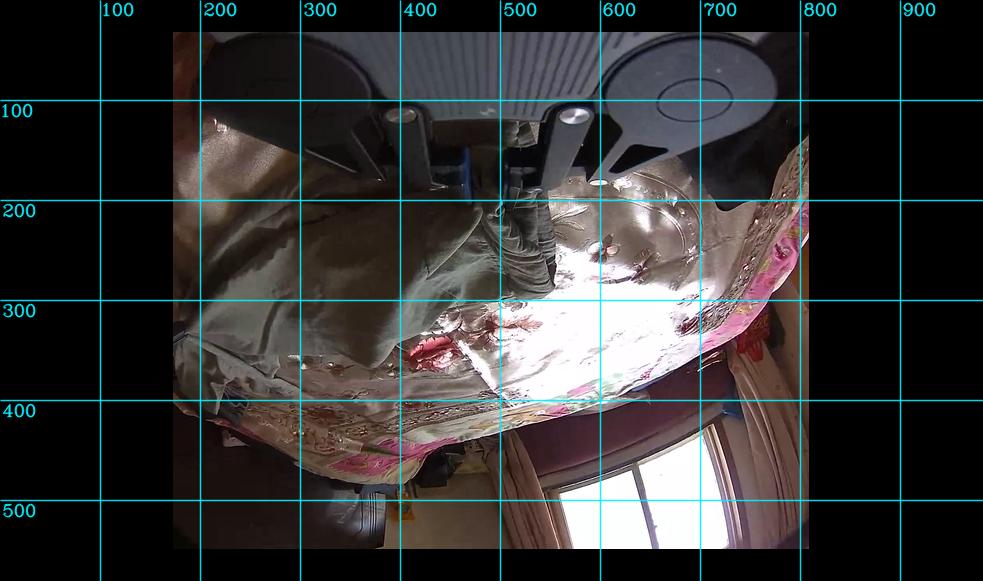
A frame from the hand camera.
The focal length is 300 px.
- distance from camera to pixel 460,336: 16 in.
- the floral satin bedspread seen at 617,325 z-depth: 19 in.
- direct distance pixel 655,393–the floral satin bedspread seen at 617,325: 67 in.
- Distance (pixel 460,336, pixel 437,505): 82 in.
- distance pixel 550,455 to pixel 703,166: 84 in.
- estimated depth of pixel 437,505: 65 in.
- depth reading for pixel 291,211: 6 in.
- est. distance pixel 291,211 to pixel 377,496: 65 in.
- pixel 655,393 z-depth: 67 in.
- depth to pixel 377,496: 46 in.
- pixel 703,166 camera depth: 8 in.
